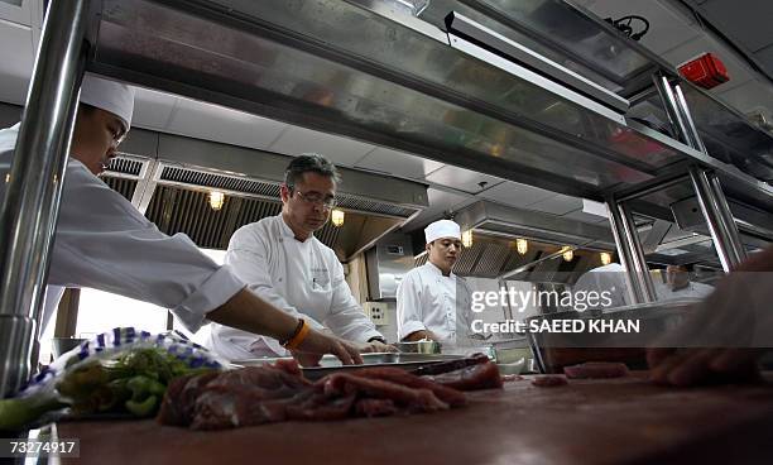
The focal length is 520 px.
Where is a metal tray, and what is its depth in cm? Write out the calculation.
Position in the image: (368, 363)
Edges: (234, 365), (461, 358)
Apparent size = sqrt((461 - 234)^2 + (365 - 358)^2) = 227 px
Physical size: about 47.3 cm
Distance from the camera = focal length * physical size / apparent size = 520 * 47.3 / 227 = 108.4 cm
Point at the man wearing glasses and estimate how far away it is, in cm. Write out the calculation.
Position in the image: (297, 265)
Edges: (302, 362), (305, 154)
Apparent size = sqrt((305 - 302)^2 + (362 - 154)^2) = 208 px
Physical size: about 67.0 cm
Distance from the camera = focal length * physical size / apparent size = 520 * 67.0 / 208 = 167.5 cm
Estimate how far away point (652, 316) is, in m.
0.756
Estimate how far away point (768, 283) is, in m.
0.550
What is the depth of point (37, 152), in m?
0.544
